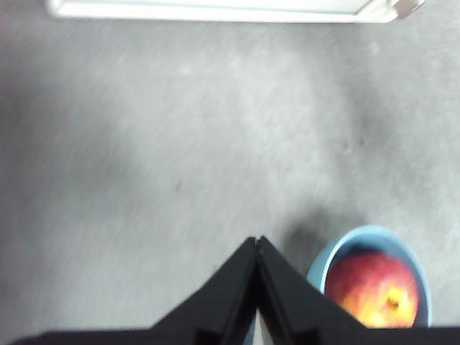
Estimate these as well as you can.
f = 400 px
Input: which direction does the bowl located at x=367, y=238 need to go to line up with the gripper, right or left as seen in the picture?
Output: left
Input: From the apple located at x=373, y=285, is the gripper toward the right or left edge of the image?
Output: left
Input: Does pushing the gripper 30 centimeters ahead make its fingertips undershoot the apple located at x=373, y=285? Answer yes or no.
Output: no
